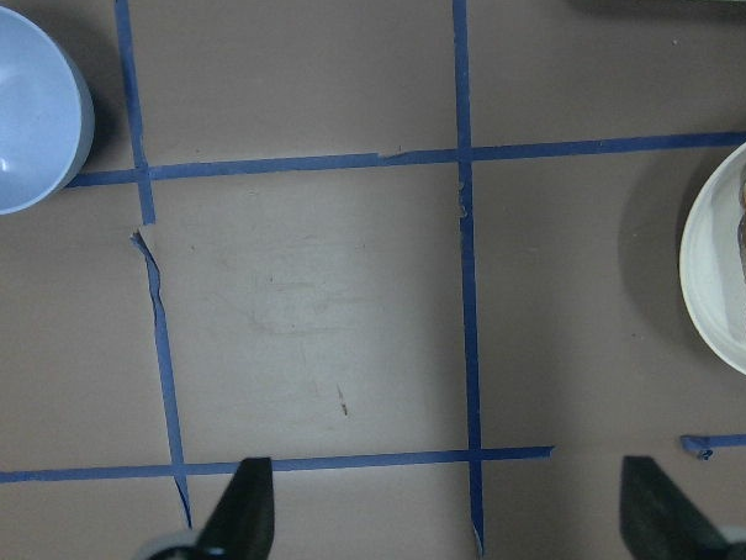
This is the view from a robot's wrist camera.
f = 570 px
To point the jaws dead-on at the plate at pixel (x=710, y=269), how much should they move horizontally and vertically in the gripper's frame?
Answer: Aiming the tool tip at the plate at pixel (x=710, y=269) without moving forward requires 221 millimetres right and 24 millimetres up.
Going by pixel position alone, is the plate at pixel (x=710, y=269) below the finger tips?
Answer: No.
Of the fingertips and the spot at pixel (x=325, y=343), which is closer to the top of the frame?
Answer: The spot at pixel (x=325, y=343) is closer to the top edge than the fingertips.
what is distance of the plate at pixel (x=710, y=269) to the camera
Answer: The depth of the plate at pixel (x=710, y=269) is 430 millimetres.
